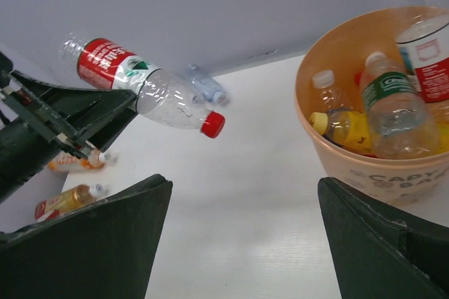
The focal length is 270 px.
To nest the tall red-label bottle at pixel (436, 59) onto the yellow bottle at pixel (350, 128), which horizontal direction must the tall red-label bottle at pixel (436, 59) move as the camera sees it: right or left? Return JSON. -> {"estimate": "left"}
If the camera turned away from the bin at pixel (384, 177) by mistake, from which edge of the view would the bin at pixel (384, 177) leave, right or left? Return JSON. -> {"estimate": "right"}
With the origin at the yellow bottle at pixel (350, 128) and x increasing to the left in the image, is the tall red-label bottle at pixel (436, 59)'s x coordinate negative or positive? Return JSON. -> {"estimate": "negative"}
